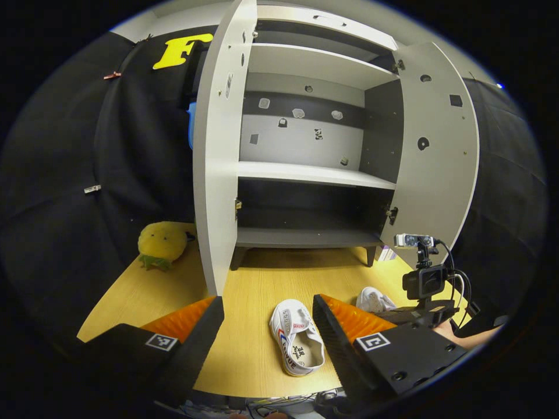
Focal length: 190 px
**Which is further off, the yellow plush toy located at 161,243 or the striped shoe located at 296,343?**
yellow plush toy

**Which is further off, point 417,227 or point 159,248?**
point 159,248

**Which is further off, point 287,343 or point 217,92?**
point 287,343

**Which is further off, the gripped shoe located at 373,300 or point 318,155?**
point 318,155

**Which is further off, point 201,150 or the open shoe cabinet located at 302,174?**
open shoe cabinet located at 302,174

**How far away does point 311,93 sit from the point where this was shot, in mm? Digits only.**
601

